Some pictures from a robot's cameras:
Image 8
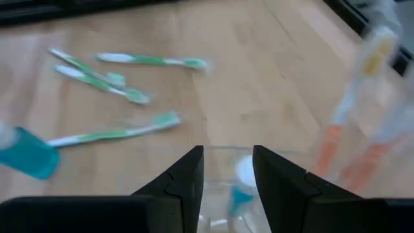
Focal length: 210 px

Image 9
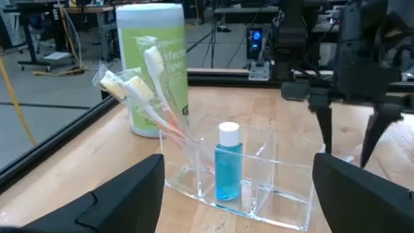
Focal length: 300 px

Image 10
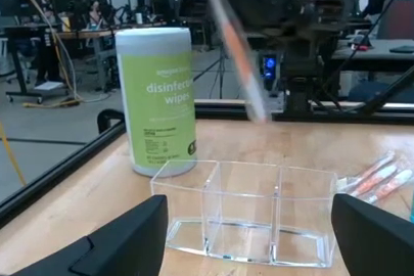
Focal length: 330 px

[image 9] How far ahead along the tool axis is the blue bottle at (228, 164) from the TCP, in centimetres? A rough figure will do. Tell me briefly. 21 cm more.
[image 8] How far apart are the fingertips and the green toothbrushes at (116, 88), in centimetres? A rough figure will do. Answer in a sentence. I'd put it at 25 cm.
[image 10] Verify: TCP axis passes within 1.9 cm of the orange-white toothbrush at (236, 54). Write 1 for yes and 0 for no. 0
